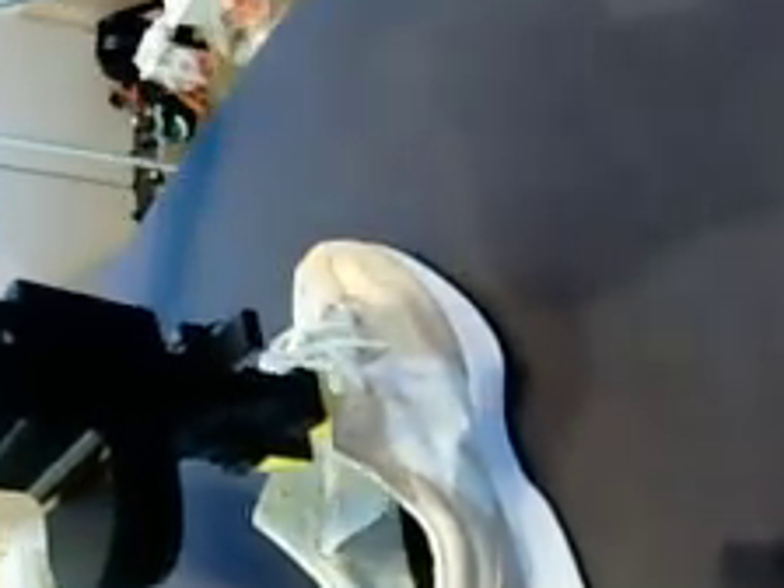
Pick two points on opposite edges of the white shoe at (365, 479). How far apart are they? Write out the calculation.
Actual size ≈ 14.0 cm
Endpoints: (254, 520), (507, 428)
Size in pixels = √((507 − 254)² + (520 − 428)²) = 269 px
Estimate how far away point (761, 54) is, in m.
0.263
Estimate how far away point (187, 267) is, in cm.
76.7
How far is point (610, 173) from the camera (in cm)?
33.9
